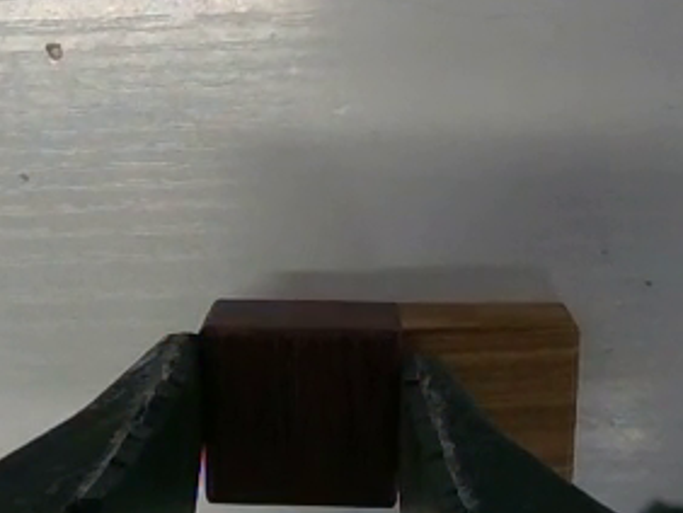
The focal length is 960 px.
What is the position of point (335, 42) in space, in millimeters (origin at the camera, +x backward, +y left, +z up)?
(-161, 1, 36)

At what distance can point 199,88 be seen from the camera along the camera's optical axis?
0.163m

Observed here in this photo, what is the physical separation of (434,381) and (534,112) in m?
0.058

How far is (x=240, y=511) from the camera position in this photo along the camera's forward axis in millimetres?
183

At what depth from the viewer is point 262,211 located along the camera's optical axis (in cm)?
16.8

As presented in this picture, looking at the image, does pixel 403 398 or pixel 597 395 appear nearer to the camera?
pixel 403 398

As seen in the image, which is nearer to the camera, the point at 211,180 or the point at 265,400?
the point at 265,400

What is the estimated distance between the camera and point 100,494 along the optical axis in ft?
0.283

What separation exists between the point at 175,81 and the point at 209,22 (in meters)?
0.011

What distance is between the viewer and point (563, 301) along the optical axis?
170 millimetres

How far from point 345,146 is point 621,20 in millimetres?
51

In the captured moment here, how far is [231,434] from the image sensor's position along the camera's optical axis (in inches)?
5.78

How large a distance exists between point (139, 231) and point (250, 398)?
42 millimetres

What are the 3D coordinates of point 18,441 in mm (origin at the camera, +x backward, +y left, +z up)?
(-181, 62, -35)

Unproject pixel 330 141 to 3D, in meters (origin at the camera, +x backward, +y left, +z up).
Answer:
(-0.165, 0.002, 0.020)

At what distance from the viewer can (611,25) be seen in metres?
0.158

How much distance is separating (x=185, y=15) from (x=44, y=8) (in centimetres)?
2.4

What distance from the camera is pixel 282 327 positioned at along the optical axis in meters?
0.144

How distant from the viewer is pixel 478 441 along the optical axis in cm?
10.3

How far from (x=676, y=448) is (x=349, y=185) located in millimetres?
78
